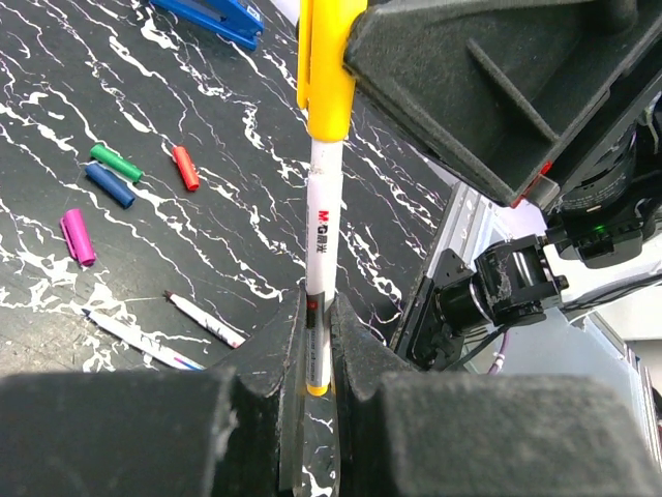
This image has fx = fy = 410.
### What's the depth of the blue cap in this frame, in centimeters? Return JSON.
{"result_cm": 32.6}

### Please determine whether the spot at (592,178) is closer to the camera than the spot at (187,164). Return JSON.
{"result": true}

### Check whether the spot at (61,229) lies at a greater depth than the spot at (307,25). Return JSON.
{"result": true}

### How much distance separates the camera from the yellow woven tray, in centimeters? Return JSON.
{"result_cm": null}

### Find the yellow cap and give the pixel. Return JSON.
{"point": [326, 72]}

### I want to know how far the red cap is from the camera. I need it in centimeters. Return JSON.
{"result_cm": 37.4}

